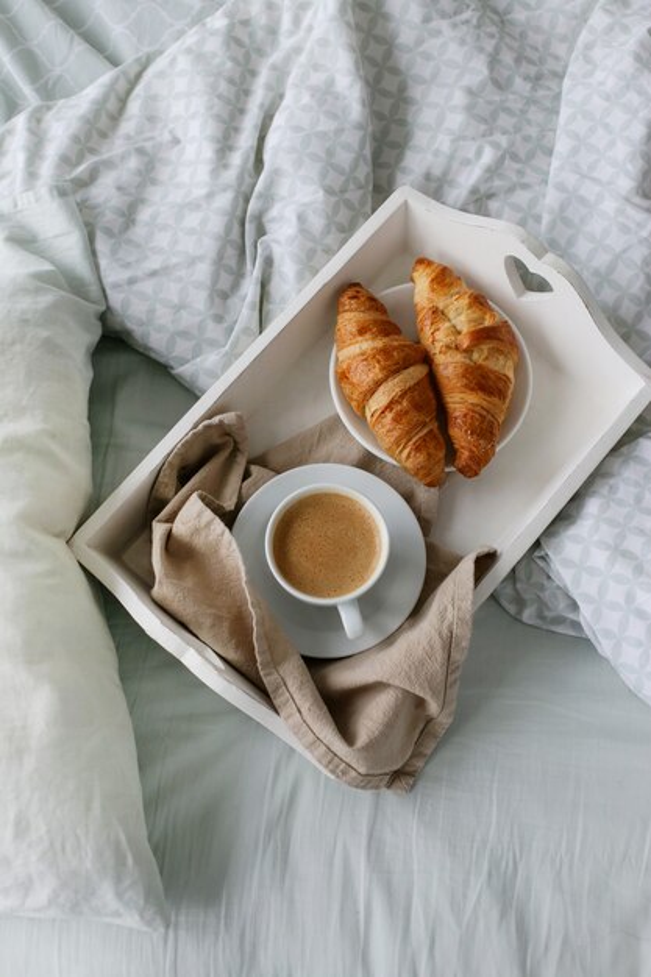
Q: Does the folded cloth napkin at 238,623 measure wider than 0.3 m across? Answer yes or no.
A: No.
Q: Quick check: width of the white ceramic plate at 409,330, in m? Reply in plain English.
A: roughly 0.155 m
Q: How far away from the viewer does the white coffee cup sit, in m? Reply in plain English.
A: Approximately 1.062 m.
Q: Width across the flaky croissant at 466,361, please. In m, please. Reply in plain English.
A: Looks like 0.065 m.
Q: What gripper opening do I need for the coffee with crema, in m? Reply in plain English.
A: Something like 0.078 m.
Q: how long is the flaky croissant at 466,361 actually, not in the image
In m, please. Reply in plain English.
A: Approximately 0.151 m.
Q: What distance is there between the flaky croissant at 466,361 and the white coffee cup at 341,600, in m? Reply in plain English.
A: It's about 0.204 m.
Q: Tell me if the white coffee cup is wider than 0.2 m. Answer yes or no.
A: No.
